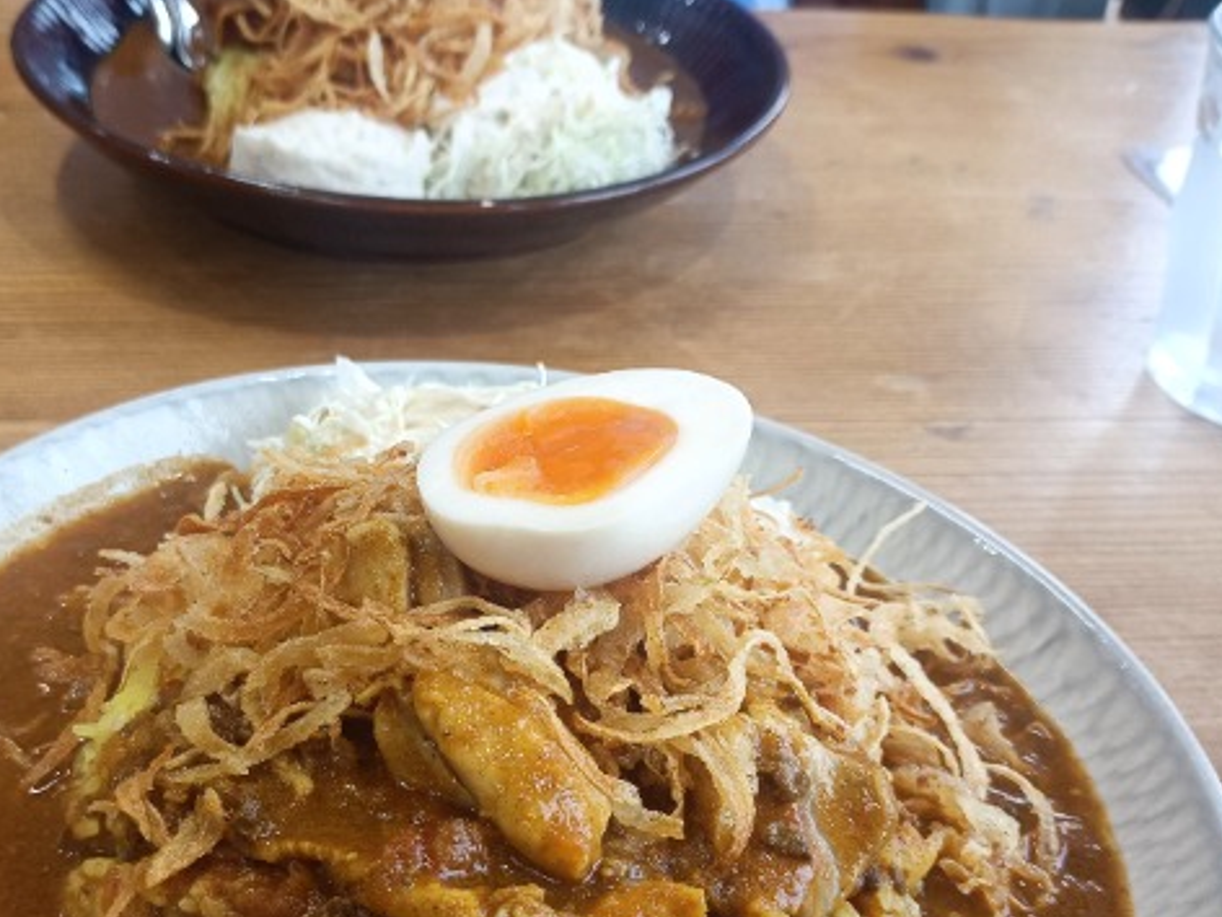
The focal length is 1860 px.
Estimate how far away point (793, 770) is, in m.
0.297
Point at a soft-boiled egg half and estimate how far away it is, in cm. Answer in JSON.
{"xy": [583, 475], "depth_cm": 29.7}
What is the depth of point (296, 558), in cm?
31.0
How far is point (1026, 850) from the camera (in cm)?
32.1
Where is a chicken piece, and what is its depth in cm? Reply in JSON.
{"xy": [456, 876], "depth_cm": 27.8}
